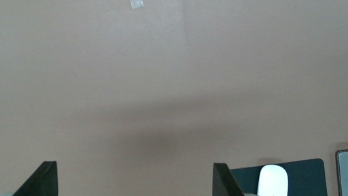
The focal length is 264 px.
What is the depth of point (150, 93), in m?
0.55
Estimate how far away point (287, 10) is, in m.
0.52
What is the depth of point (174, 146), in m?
0.56
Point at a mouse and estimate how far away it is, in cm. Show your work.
Pixel: (272, 187)
Endpoints: (257, 186), (288, 190)
Apparent size = sqrt((288 - 257)^2 + (190 - 186)^2) = 31 px
Physical size: about 6.0 cm
Depth = focal length * physical size / apparent size = 264 * 6.0 / 31 = 51.1 cm
